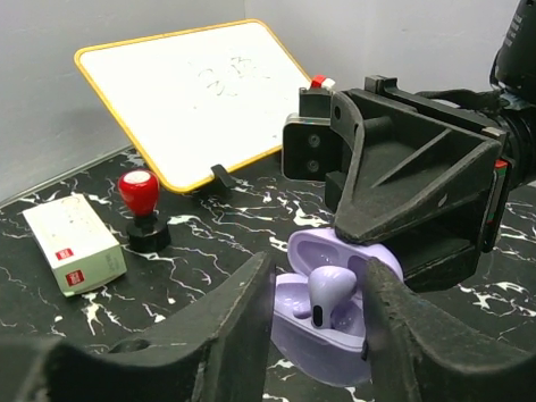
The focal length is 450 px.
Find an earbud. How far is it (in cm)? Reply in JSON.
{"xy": [332, 283], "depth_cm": 14.7}
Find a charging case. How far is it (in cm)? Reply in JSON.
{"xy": [326, 353], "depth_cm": 14.8}
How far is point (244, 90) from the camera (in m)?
0.604
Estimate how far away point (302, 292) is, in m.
0.160
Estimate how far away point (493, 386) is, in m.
0.044
